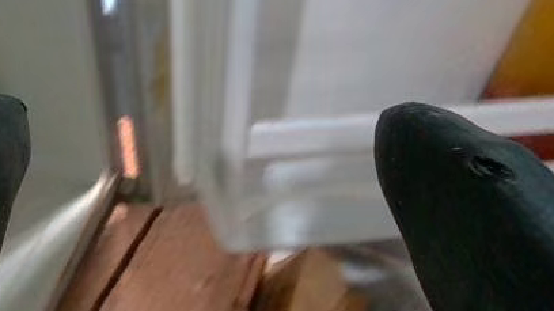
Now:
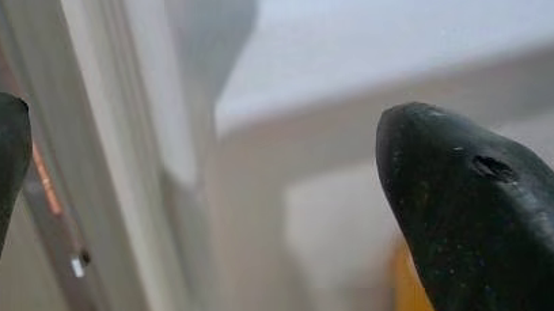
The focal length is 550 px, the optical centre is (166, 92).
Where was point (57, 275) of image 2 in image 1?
out of view
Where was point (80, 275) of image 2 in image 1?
out of view
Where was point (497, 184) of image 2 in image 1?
on the gripper
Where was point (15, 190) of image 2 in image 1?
on the gripper
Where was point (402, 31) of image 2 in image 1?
out of view
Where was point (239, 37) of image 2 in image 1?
out of view
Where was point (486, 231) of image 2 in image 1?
on the gripper
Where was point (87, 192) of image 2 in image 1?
out of view
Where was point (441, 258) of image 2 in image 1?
on the gripper
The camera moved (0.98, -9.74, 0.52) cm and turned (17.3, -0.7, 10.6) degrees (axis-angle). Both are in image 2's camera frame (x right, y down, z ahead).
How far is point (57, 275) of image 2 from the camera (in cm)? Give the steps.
Same point in image 1: out of view, so can't triangulate
Estimated depth ≈ 32.8 cm
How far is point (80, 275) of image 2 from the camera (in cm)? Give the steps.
Same point in image 1: out of view, so can't triangulate
Estimated depth ≈ 32.1 cm
